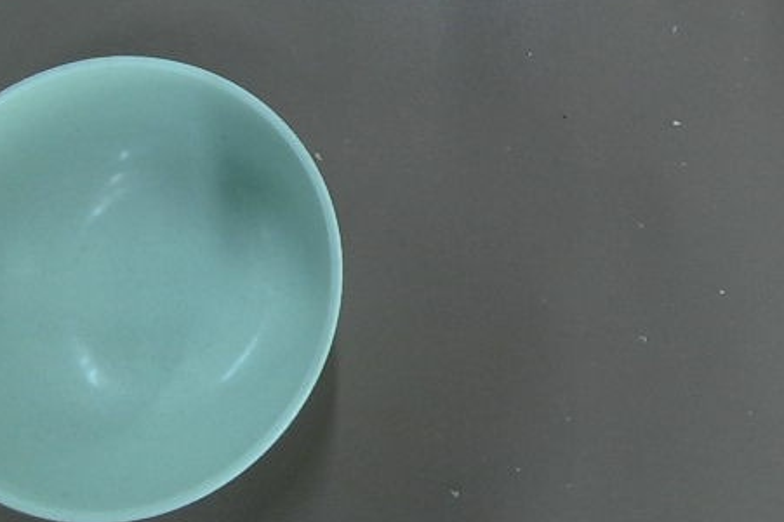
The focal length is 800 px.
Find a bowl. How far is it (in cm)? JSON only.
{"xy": [127, 249], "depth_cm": 28.2}
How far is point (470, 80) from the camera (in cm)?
30.4
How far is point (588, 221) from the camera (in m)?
0.297
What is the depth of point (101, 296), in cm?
27.8
